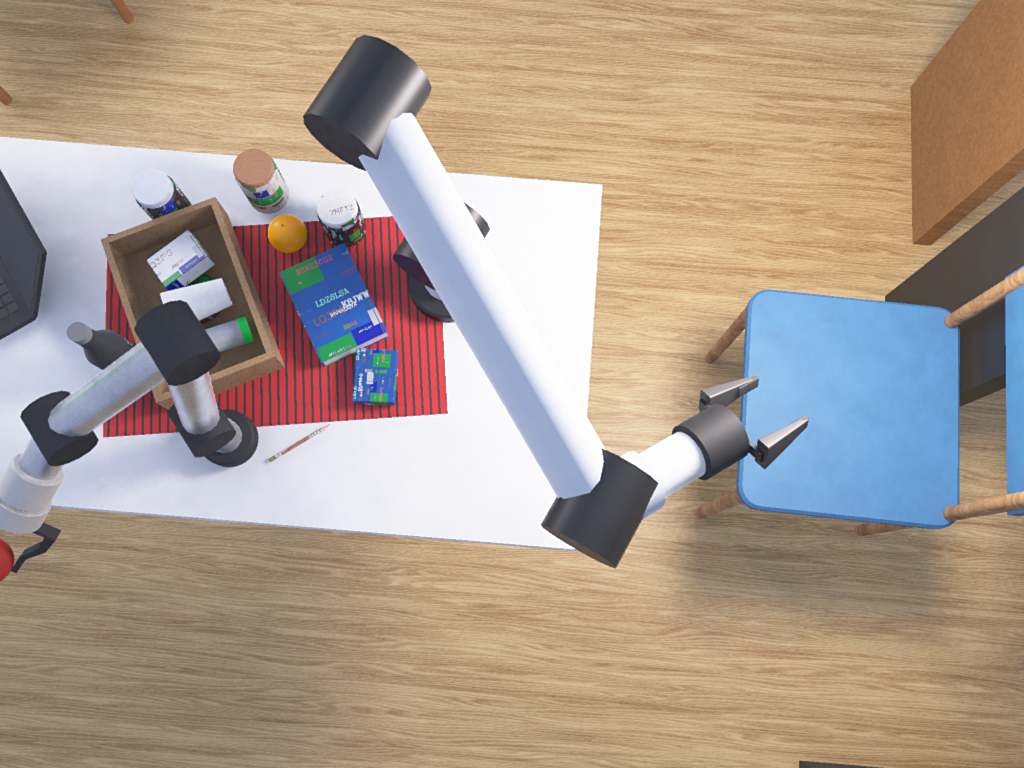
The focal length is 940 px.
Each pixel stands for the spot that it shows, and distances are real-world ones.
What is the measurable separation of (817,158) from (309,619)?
1.709 meters

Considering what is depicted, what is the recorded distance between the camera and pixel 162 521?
222.7 centimetres

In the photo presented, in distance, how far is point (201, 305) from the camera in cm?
153.2

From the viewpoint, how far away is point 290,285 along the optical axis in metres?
1.601

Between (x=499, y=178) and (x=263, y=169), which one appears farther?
(x=499, y=178)

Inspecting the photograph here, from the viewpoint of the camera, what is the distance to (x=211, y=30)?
8.239ft

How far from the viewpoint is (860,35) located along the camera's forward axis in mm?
2523

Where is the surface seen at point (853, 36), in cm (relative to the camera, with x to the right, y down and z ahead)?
(91.2, -92.8, 252.2)

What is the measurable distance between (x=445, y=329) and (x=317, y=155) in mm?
1031

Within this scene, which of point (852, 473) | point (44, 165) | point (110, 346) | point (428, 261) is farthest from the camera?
point (852, 473)

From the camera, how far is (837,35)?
8.275ft

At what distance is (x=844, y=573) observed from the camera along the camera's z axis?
2213 mm

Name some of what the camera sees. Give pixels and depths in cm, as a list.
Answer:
- box [375, 377]: 156.9 cm

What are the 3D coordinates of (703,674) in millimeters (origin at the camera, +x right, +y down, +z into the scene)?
(438, 664, 2161)

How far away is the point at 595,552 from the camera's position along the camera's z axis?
1.111 metres

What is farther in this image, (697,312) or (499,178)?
(697,312)

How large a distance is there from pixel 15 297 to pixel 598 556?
1123 mm

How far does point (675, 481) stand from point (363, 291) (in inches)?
26.83
